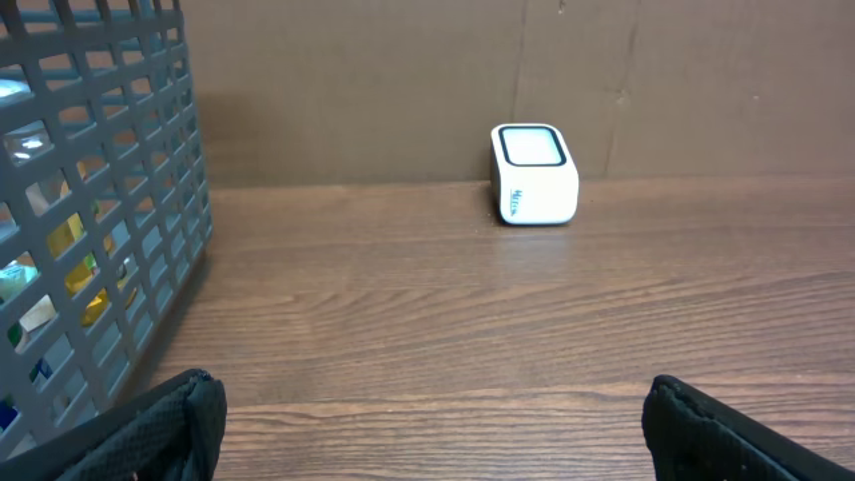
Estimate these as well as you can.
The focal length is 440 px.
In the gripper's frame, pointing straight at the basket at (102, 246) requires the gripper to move down.
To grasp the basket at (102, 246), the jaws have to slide left.
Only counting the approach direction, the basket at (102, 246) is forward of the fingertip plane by 5.3 inches.
